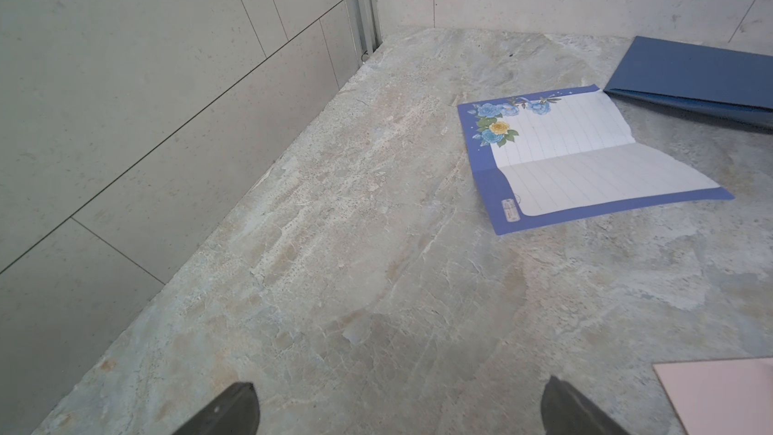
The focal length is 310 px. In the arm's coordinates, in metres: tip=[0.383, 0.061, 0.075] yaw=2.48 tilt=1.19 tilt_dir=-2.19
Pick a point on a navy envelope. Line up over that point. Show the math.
Navy envelope: pixel (724, 95)
Spot straight below the gripper: (417, 430)
Offset right in the picture: about 0.261 m
Offset up in the picture: about 0.210 m
Picture right, in the arm's axes = (cos(yaw), sin(yaw)) = (cos(2.48), sin(2.48)) = (-0.789, 0.614)
Picture up, in the arm's axes = (-sin(yaw), cos(yaw)) = (-0.614, -0.789)
Move = offset right * picture right + offset up * picture up = 0.261 * (-0.789, 0.614) + 0.210 * (-0.614, -0.789) = (-0.335, -0.005) m
Goal = tip + move = (0.383, 0.061) + (-0.335, -0.005) = (0.048, 0.056) m
Length of the move = sqrt((-0.335)^2 + (-0.005)^2) = 0.335 m
Lined up to begin with (within 0.02 m)? 0.335 >= 0.02, so no
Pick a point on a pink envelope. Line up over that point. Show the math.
Pink envelope: pixel (742, 403)
Spot straight below the gripper: (417, 430)
Offset right in the picture: about 0.144 m
Offset up in the picture: about 0.006 m
Picture right, in the arm's axes = (cos(yaw), sin(yaw)) = (cos(2.48), sin(2.48)) = (-0.789, 0.614)
Picture up, in the arm's axes = (-sin(yaw), cos(yaw)) = (-0.614, -0.789)
Move = offset right * picture right + offset up * picture up = 0.144 * (-0.789, 0.614) + 0.006 * (-0.614, -0.789) = (-0.117, 0.084) m
Goal = tip + move = (0.383, 0.061) + (-0.117, 0.084) = (0.266, 0.145) m
Length of the move = sqrt((-0.117)^2 + 0.084^2) = 0.144 m
Lined up to begin with (within 0.02 m)? 0.144 >= 0.02, so no
